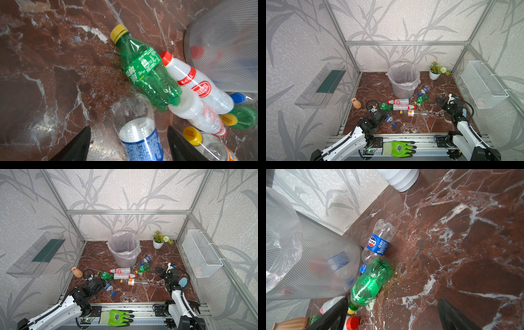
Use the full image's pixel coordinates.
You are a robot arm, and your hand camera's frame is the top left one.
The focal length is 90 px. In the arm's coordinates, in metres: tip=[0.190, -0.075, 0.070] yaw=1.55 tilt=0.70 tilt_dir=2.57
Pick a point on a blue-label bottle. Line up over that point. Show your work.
Blue-label bottle: pixel (140, 139)
Going straight down, the gripper lands at: (111, 116)
Gap right in the picture ≈ 0.018 m
Gap up in the picture ≈ -0.012 m
Picture right, in the arm's axes = (cos(yaw), sin(yaw)) = (cos(1.55), sin(1.55)) = (0.021, 1.000)
Picture up, in the arm's axes = (-sin(yaw), cos(yaw)) = (-1.000, 0.021)
Move = gap right × picture right + gap up × picture up = 0.018 × (0.021, 1.000) + (-0.012) × (-1.000, 0.021) = (0.012, 0.018) m
New position = tip + move = (0.190, -0.075) + (0.012, 0.018) = (0.202, -0.057) m
Length of the move = √(0.012² + 0.018²) = 0.022 m
Lined up before the move (within 0.02 m)? 0.022 ≥ 0.02, so no
